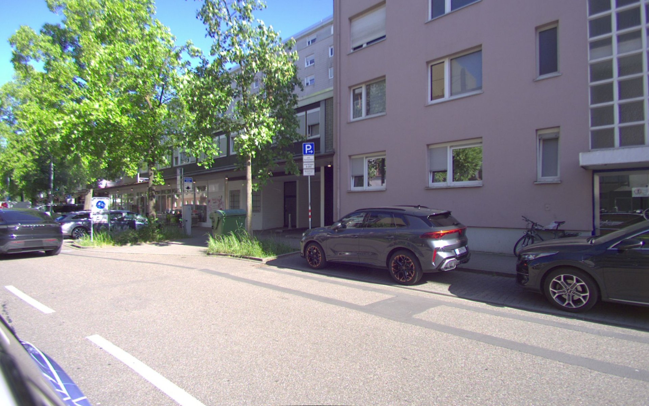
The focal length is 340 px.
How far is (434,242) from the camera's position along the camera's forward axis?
6.71 metres

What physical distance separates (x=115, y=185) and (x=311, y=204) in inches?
911

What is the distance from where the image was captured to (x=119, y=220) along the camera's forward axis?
16.0 metres

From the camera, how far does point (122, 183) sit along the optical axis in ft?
108

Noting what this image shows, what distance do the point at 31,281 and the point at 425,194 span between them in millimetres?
10866

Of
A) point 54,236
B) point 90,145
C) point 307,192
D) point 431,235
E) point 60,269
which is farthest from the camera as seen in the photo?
point 307,192

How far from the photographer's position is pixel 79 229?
1523 cm

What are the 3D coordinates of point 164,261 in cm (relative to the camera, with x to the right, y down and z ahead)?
(-507, 188, 1101)

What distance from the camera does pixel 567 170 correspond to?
28.4ft

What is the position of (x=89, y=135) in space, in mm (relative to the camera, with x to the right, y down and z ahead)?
(-10017, -2791, 14710)

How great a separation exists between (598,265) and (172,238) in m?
16.7

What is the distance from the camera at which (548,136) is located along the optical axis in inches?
359

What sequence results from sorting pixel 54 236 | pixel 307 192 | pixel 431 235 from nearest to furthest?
pixel 431 235 → pixel 54 236 → pixel 307 192

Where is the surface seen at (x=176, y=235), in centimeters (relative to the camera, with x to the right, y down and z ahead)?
(-734, 169, 1733)

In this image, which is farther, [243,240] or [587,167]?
[243,240]

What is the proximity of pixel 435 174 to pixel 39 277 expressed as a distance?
1160 cm

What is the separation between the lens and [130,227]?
59.1 ft

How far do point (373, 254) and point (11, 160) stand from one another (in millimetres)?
51859

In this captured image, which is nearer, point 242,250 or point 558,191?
point 558,191

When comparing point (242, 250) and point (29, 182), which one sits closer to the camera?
point (242, 250)

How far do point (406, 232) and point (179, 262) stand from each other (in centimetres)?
747

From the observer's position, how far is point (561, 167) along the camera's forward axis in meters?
8.94

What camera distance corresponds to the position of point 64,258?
11414 mm
